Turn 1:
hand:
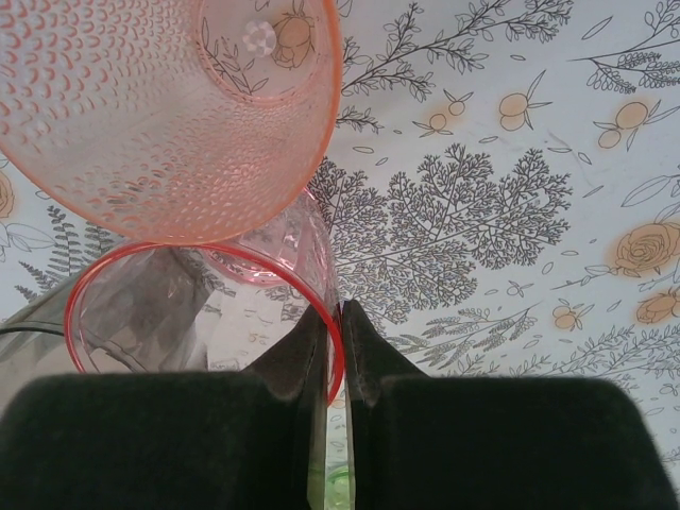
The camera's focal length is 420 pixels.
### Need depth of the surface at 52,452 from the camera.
31 mm

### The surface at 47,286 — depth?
234 mm

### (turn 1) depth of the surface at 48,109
98 mm

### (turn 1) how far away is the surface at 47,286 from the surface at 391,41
223 mm

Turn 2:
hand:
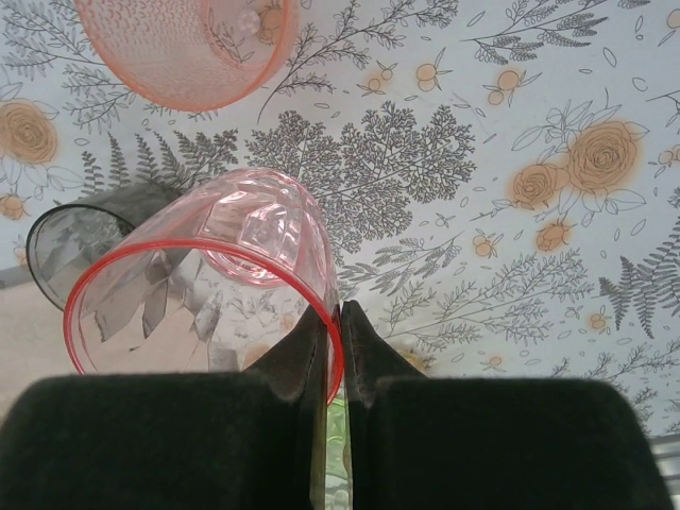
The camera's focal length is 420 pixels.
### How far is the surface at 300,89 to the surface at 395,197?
89 mm

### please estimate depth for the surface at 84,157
272 mm

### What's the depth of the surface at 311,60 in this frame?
241 mm

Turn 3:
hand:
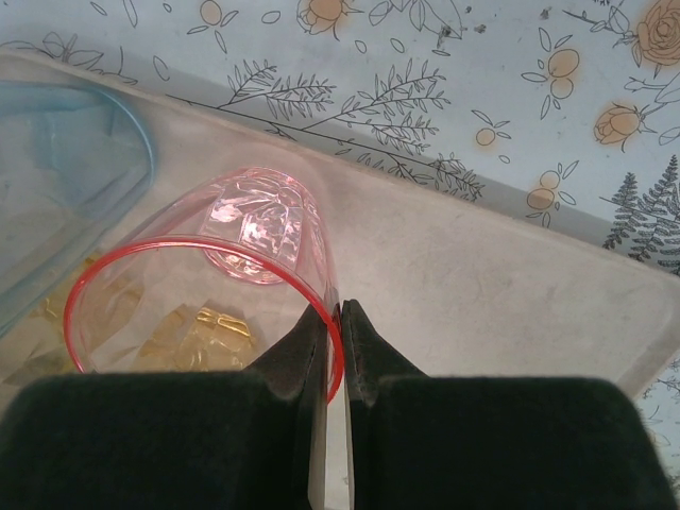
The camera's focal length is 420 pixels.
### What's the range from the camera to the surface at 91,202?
146 mm

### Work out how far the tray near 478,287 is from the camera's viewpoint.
225 mm

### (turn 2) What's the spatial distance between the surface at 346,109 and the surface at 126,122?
139 mm

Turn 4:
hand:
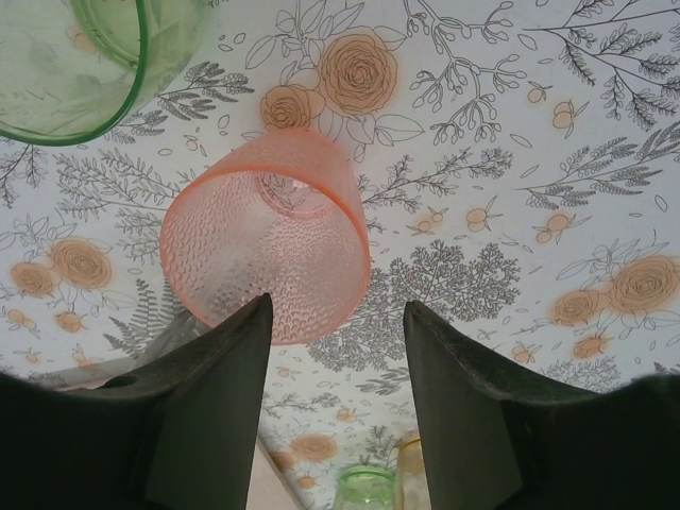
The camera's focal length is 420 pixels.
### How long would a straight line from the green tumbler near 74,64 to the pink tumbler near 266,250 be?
135 mm

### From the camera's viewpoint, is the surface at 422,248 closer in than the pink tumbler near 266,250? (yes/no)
no

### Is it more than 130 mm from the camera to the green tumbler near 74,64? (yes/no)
yes

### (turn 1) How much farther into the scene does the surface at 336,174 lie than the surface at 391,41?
29 mm

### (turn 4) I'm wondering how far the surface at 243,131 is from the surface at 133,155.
67 mm

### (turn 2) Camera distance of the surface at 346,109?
252 mm

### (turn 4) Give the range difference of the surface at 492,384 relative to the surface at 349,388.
-249 mm

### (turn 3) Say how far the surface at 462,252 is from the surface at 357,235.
55 mm

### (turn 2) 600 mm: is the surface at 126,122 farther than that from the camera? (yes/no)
no

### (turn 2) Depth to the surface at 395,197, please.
273 mm

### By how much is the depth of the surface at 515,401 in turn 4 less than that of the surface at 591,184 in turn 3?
144 mm

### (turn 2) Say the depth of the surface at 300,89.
248 mm

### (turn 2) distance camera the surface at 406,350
324 mm

